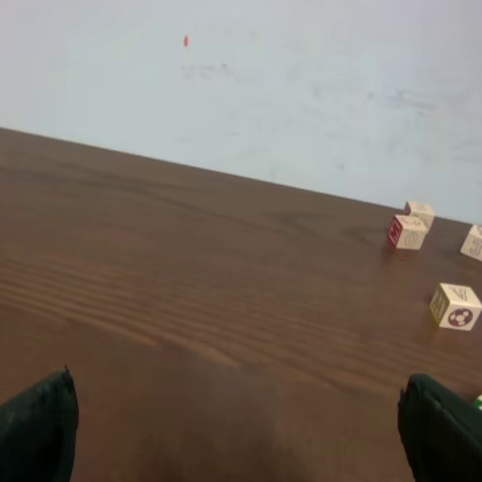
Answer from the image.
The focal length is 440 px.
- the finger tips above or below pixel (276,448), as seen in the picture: above
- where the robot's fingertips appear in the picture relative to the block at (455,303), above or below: below
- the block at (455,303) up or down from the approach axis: down
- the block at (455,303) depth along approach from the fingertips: 0.246 metres
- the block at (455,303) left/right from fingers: 0.189 metres to the right
